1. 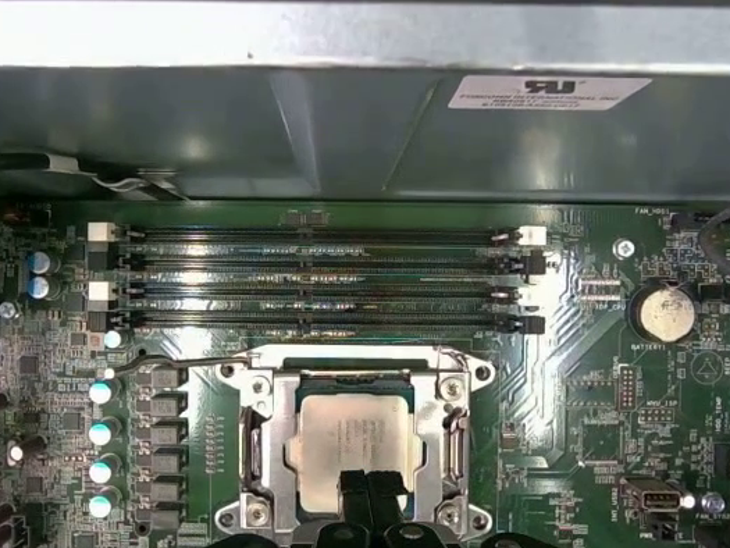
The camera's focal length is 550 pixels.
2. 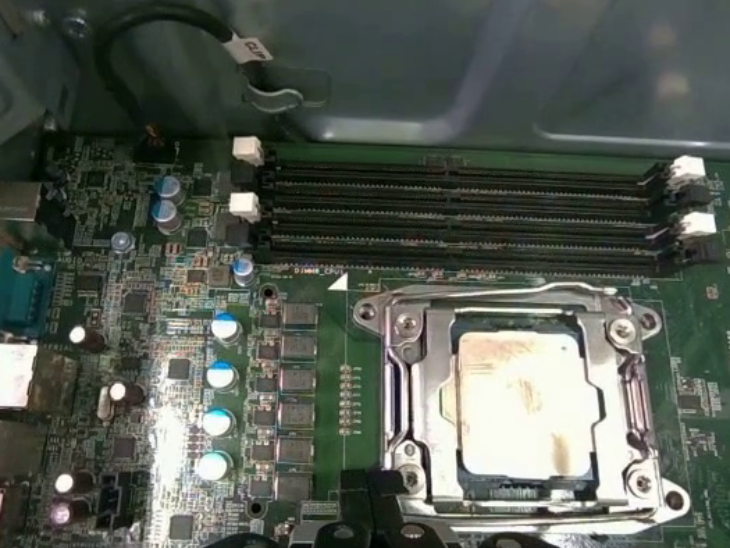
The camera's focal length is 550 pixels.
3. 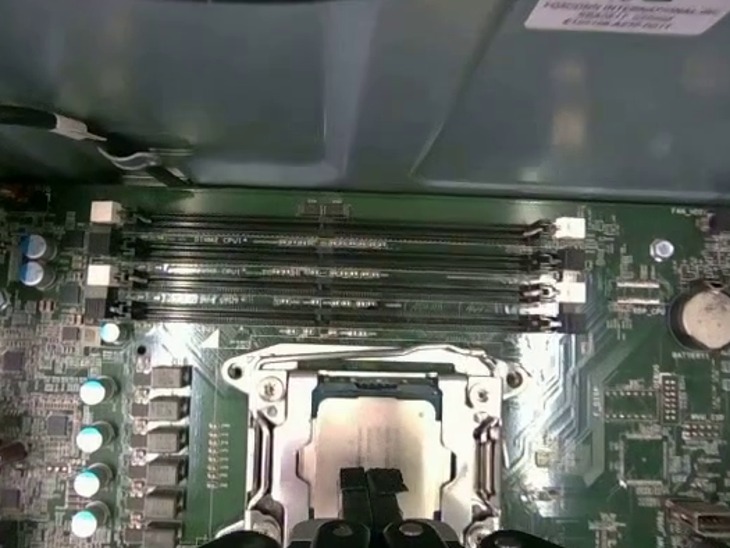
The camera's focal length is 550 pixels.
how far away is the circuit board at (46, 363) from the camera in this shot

7.0 inches

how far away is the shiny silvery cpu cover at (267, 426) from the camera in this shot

7.0 inches

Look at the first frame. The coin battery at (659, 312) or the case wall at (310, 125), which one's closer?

The case wall

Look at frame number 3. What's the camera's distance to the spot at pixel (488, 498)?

7.1 inches

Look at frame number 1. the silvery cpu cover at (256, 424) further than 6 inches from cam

Yes

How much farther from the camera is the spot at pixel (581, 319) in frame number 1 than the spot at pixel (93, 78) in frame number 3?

3.5 inches

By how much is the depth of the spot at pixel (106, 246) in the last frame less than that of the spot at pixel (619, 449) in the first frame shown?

1.7 inches

